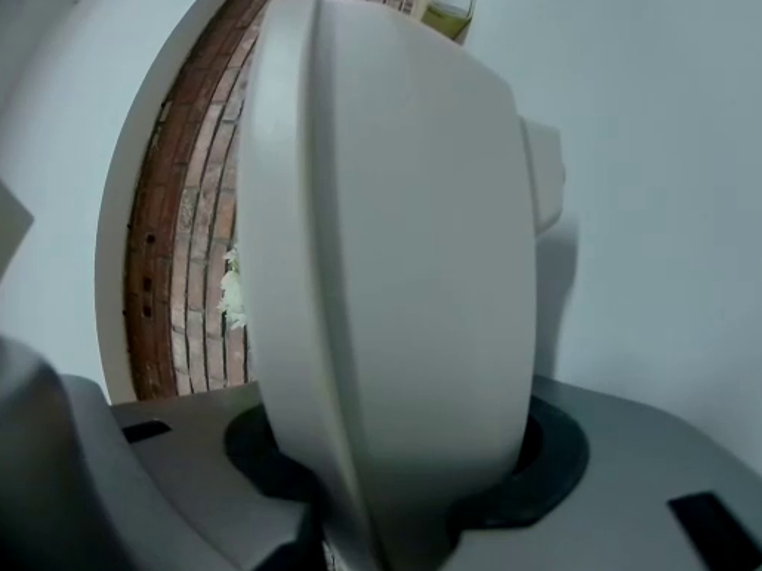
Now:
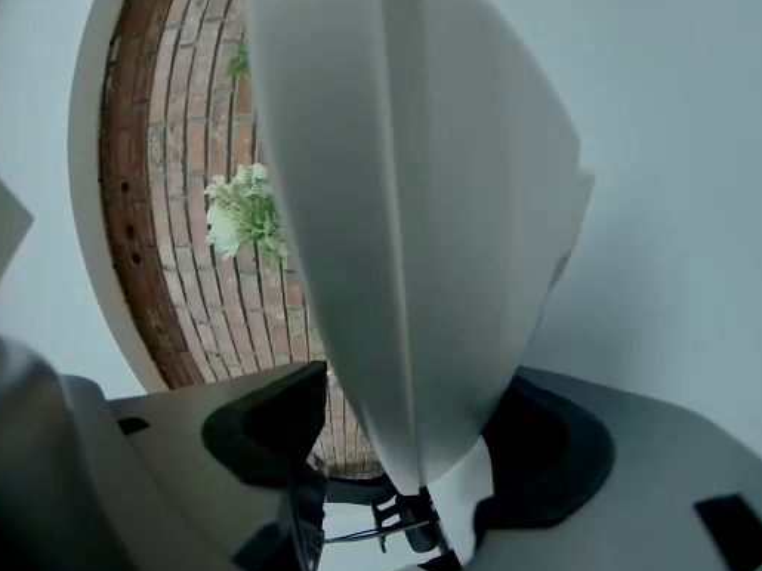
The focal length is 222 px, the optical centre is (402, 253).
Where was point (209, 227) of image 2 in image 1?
[223, 293]
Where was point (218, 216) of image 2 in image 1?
[232, 282]
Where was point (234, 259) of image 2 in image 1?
[244, 331]
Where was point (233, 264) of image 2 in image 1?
[242, 336]
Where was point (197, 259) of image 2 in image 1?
[207, 326]
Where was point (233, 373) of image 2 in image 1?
hidden
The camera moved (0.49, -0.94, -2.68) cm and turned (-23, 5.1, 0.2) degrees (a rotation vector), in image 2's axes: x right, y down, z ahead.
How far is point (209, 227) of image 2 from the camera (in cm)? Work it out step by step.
In image 1: (223, 293)
Lens distortion: too large to triangulate
Estimated depth ≈ 44.1 cm
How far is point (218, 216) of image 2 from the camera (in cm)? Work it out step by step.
In image 1: (232, 282)
Lens distortion: too large to triangulate
Estimated depth ≈ 29.0 cm
